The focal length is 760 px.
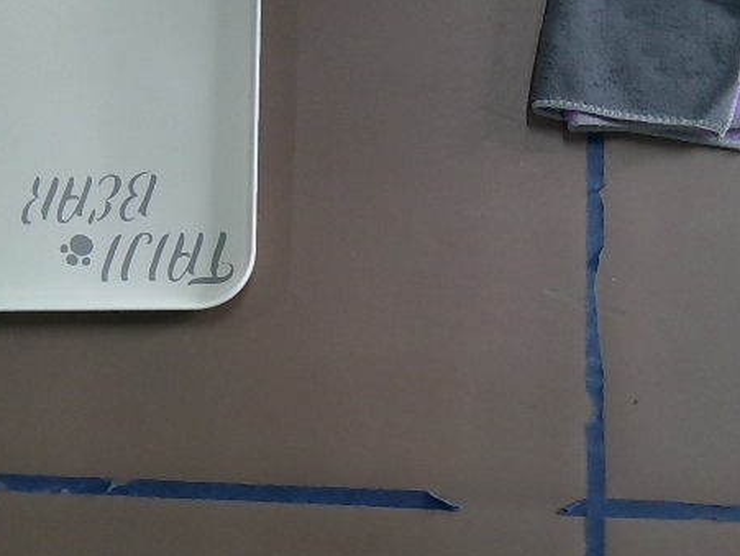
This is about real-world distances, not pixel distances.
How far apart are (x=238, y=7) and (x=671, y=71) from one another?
10.17 inches

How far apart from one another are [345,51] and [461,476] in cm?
26.0

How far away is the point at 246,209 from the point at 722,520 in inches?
12.38

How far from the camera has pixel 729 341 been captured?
422 mm

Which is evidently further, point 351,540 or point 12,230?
point 12,230

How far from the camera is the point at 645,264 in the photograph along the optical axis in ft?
1.419

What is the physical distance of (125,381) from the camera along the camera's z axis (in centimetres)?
43.4

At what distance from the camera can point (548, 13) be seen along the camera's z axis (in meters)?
0.454

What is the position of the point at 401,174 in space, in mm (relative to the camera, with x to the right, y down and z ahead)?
(18, -61, 450)

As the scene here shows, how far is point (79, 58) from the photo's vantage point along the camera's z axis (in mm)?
472

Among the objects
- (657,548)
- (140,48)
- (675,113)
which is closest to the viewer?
(657,548)

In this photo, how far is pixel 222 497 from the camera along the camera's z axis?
41.8 cm

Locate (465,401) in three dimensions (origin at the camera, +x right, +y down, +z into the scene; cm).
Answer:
(5.3, 6.9, 42.2)

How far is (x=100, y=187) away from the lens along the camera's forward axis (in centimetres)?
45.6

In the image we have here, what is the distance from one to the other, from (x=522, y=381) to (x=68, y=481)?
26.4 cm

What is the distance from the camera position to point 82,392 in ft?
1.423

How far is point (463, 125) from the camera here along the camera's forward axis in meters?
0.453

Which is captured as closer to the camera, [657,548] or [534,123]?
[657,548]

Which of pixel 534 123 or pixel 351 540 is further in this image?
pixel 534 123

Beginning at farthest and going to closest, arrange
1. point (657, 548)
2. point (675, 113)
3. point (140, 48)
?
point (140, 48)
point (675, 113)
point (657, 548)

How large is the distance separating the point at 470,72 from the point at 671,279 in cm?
16.8

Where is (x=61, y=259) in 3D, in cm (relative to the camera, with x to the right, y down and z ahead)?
(-18.4, -1.1, 44.8)

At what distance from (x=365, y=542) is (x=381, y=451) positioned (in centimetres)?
5.0
